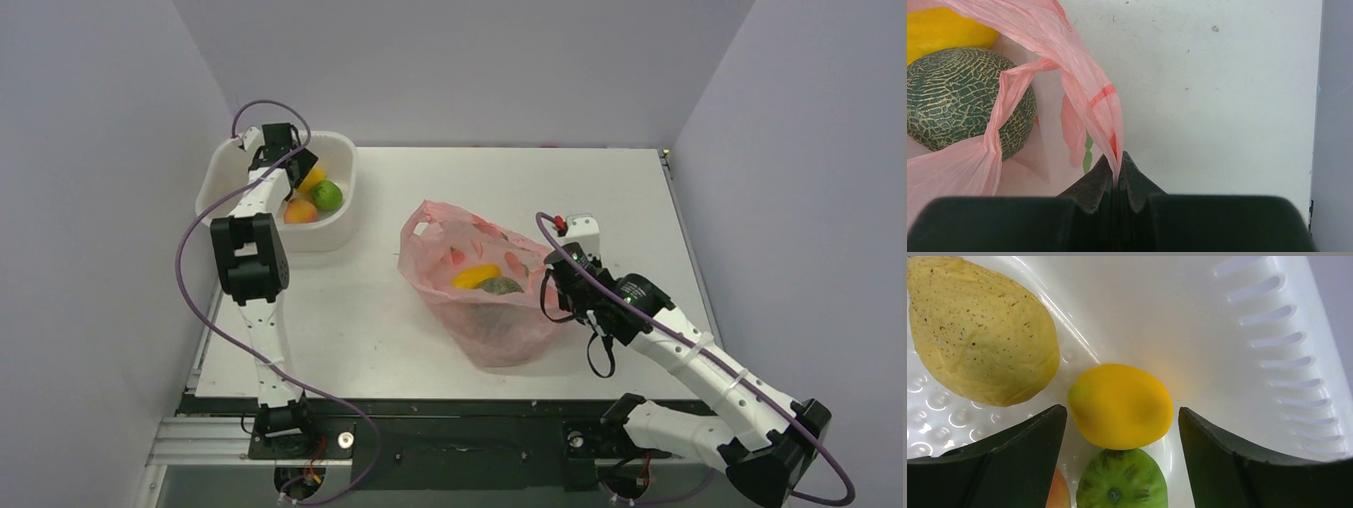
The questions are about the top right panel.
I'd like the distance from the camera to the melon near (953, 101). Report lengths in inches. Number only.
7.9
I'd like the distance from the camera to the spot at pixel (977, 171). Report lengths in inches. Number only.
7.0
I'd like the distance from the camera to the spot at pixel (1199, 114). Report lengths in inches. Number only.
14.1
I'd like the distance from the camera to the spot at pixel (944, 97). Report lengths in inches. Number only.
7.9
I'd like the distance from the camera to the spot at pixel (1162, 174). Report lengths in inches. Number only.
13.8
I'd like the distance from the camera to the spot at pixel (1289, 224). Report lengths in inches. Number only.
1.2
